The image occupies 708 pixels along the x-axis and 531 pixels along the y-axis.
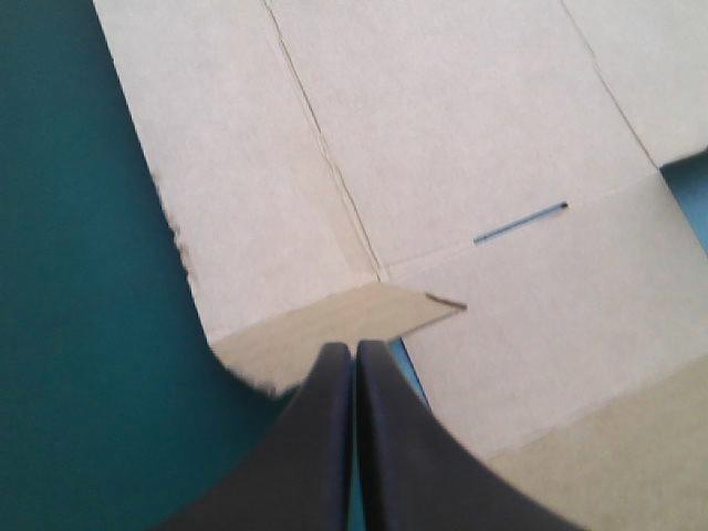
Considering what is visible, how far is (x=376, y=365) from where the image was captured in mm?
102

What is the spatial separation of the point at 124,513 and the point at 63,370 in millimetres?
77

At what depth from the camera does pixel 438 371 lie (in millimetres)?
293

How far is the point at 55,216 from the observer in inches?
11.78

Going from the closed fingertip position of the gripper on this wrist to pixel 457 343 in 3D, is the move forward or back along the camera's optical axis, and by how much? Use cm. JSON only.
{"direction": "forward", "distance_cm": 17.7}

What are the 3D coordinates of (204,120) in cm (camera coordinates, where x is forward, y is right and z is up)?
(31.6, -8.4, 6.8)

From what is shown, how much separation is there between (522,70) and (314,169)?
0.143 metres

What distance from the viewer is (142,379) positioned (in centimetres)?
28.4

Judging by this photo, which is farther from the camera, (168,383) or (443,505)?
(168,383)

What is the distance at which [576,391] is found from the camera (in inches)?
11.63

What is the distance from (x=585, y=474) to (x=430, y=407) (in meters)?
0.086

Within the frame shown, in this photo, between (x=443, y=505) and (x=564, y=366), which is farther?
(x=564, y=366)

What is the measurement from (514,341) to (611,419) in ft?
0.208

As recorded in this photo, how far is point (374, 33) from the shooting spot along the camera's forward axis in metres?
0.337

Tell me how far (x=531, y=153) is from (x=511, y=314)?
9.7 centimetres

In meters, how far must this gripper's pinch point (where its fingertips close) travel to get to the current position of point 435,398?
0.183

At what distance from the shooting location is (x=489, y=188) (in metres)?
0.318

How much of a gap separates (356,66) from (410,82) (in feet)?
0.112

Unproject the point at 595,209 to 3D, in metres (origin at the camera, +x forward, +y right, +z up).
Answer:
(0.319, 0.143, 0.016)

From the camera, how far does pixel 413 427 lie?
8.2 cm

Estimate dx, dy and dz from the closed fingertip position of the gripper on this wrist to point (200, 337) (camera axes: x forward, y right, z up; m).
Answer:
(0.170, -0.080, -0.022)

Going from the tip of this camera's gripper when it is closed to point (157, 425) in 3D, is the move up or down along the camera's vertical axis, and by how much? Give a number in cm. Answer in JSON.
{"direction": "down", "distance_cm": 6.4}

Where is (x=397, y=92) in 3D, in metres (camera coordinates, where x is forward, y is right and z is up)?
(0.329, 0.029, 0.087)

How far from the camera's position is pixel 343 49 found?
0.333 meters
